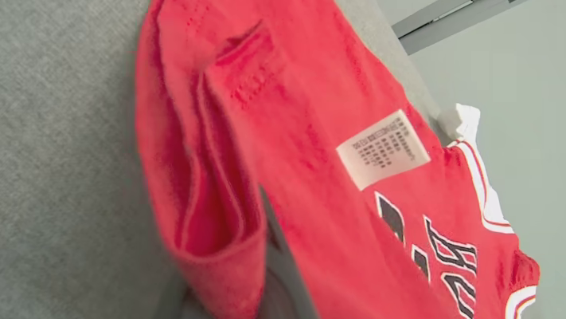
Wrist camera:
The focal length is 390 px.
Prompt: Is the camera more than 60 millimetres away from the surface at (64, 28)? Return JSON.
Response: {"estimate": true}

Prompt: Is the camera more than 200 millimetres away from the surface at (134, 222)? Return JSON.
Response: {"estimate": false}

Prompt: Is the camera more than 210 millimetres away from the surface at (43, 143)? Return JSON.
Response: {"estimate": false}

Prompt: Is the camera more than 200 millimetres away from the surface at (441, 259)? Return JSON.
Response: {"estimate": true}

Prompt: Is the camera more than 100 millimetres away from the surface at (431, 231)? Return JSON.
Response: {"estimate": true}

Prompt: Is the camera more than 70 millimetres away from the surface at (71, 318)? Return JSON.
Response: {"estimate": true}

